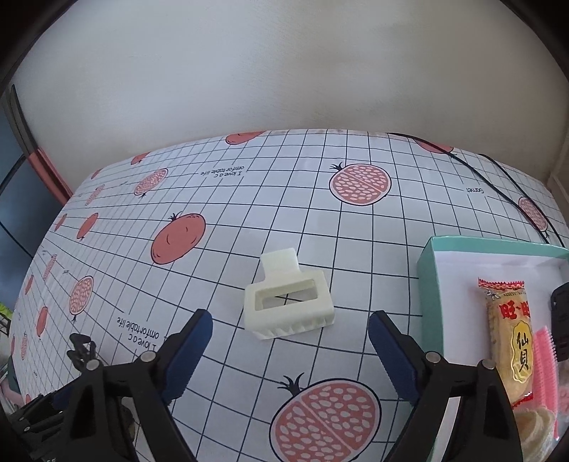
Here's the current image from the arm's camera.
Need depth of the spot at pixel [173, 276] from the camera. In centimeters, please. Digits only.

18

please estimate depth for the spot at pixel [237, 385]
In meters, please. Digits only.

0.12

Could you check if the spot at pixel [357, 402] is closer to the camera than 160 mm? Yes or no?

Yes.

